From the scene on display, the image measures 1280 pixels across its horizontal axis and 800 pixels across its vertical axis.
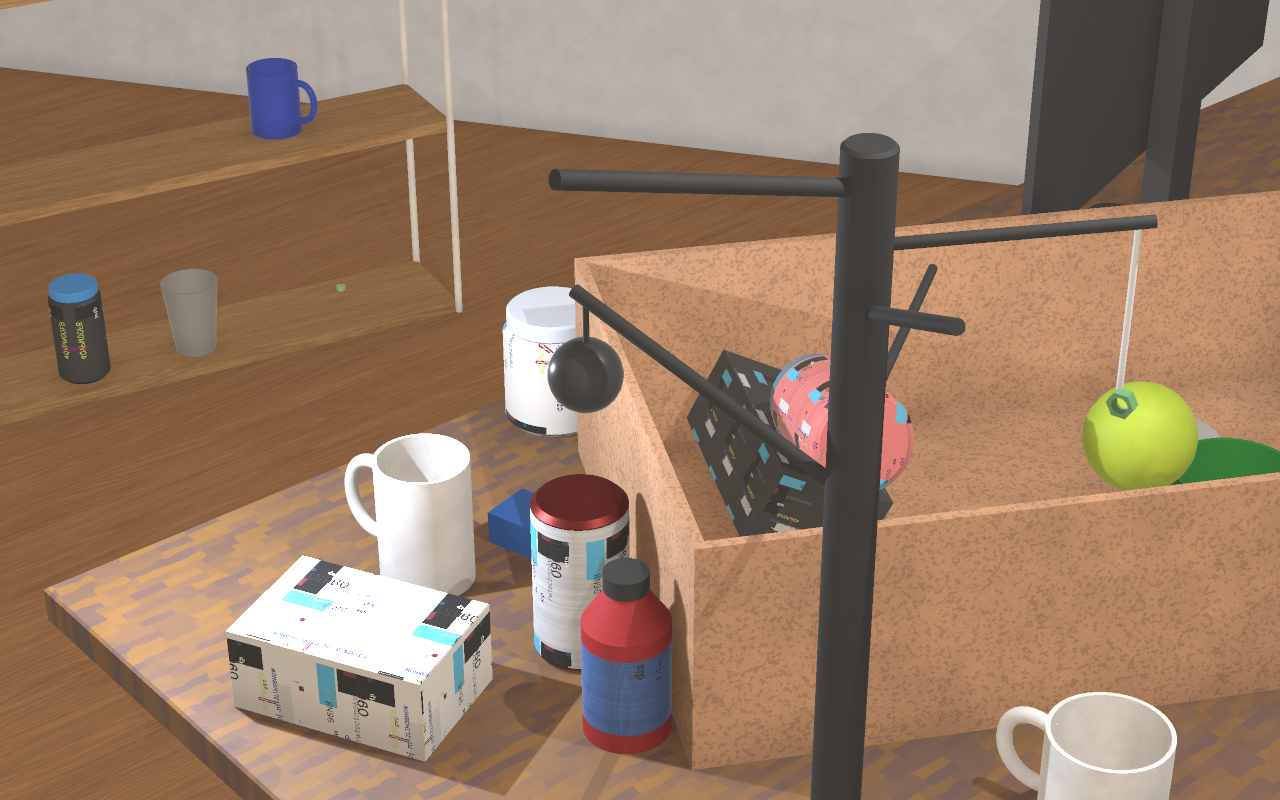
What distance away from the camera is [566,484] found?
4.998ft

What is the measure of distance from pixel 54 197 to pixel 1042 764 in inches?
82.24

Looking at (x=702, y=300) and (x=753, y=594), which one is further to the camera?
(x=702, y=300)

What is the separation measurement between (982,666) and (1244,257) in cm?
53.2

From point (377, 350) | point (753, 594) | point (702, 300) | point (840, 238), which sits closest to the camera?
point (840, 238)

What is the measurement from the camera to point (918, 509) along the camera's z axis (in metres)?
1.714

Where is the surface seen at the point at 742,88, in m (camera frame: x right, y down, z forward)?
(0.178, -0.541, 3.948)

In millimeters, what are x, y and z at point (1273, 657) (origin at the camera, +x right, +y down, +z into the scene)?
(421, 171, 1512)

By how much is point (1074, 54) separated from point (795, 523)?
1.475 feet

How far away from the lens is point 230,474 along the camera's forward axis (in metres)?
3.091

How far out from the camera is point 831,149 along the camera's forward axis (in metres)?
3.957

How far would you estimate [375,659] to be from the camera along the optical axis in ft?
4.768

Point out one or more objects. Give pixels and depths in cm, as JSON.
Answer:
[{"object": "ball", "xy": [585, 375], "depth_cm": 122.5}, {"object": "mug", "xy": [1097, 743], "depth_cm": 140.9}]

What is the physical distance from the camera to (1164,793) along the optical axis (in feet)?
4.434

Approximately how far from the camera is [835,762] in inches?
48.54

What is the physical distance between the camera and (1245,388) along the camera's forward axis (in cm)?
187.1

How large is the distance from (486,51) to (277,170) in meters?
0.433

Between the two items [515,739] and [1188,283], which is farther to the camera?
[1188,283]
